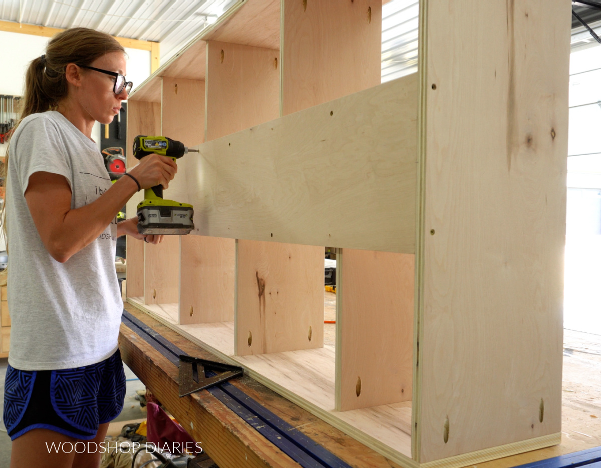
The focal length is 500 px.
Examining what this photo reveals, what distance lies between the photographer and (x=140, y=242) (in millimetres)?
2779

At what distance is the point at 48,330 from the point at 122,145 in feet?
15.2

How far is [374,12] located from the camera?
4.51 ft

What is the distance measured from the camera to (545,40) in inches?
38.2

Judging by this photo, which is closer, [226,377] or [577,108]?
[226,377]

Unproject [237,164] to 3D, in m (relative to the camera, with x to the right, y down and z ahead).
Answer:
(-0.20, -0.22, 1.54)

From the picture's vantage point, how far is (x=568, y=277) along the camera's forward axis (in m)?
6.18

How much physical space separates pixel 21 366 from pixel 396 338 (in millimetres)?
856

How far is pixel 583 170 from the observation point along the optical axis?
941 cm

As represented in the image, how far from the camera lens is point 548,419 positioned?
99 cm

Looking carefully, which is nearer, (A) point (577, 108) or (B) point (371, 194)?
(B) point (371, 194)

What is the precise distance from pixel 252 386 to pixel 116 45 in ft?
3.27

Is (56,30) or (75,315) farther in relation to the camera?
(56,30)

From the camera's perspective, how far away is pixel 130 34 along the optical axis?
5570mm

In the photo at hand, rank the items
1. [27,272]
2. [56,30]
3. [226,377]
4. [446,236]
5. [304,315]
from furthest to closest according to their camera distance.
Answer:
[56,30] → [304,315] → [226,377] → [27,272] → [446,236]

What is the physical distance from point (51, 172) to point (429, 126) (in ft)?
2.55

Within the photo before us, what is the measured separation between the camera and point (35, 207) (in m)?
1.04

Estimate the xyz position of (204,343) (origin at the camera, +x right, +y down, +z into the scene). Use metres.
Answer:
(-0.34, 0.39, 1.76)

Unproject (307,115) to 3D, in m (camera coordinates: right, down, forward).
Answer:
(0.02, -0.28, 1.19)

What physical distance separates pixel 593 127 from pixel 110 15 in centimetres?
613

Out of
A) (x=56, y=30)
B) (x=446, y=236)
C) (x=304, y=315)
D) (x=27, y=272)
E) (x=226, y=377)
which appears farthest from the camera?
(x=56, y=30)

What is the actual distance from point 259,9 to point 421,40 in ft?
2.80

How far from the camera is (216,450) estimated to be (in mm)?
1132
